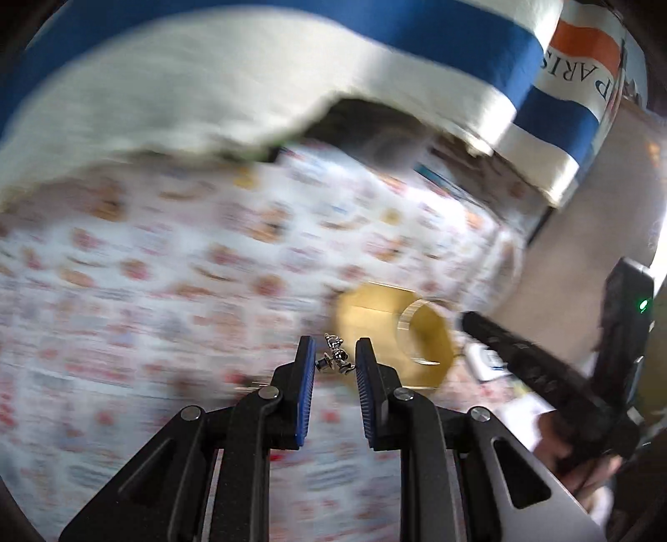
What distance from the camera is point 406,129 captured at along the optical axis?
0.595ft

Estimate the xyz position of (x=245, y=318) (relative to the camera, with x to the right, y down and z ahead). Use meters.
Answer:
(-0.079, 0.036, 0.222)

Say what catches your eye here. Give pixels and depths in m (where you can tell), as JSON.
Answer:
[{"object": "yellow octagonal box", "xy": [366, 308], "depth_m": 0.284}, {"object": "small silver charm", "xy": [336, 358]}, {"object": "bangle", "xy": [406, 321]}]

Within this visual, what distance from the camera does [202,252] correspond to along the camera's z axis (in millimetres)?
192

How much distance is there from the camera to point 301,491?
129 millimetres

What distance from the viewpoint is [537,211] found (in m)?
0.307

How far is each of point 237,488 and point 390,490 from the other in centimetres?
17.2

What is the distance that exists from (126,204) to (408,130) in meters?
0.229

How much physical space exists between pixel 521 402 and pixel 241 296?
390 millimetres

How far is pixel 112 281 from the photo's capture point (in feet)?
0.570

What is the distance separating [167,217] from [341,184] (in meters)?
0.135

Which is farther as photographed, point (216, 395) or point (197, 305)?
point (197, 305)

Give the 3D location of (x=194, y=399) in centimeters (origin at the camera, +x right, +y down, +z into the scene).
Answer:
(-10.0, 8.8, 15.2)

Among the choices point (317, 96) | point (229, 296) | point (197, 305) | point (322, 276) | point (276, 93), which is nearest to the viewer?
point (276, 93)

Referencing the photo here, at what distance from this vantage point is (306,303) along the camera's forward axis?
26.1 cm

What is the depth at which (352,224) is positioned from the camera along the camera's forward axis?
0.726 feet

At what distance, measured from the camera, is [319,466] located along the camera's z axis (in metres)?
0.148

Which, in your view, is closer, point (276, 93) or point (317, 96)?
point (276, 93)
